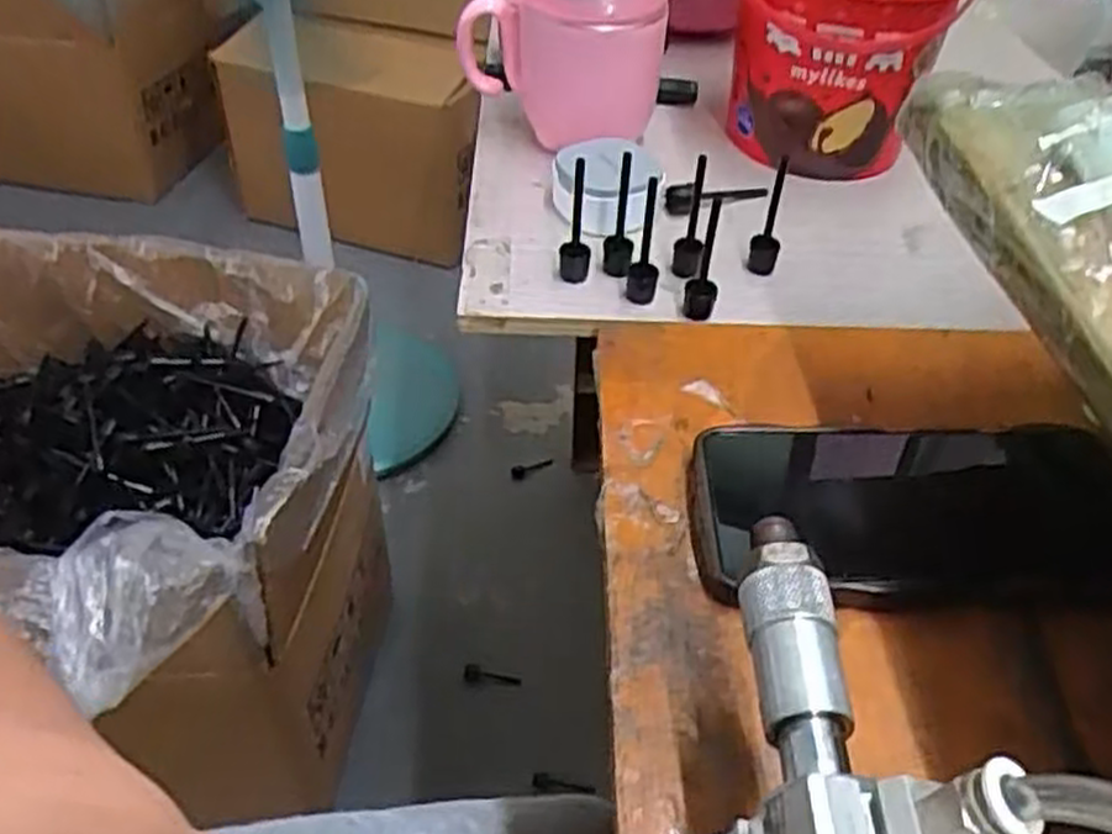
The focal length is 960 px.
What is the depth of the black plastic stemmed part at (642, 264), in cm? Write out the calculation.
Endpoints: (657, 178), (634, 304)
Real size: about 5.9 cm
Apparent size = sqrt((657 - 634)^2 + (304 - 178)^2) = 128 px
Distance from the camera = focal length * real size / apparent size = 960 * 5.9 / 128 = 44.2 cm
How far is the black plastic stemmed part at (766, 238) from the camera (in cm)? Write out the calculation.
Endpoints: (783, 158), (758, 276)
Real size: about 5.9 cm
Apparent size = sqrt((783 - 758)^2 + (276 - 158)^2) = 121 px
Distance from the camera = focal length * real size / apparent size = 960 * 5.9 / 121 = 46.8 cm
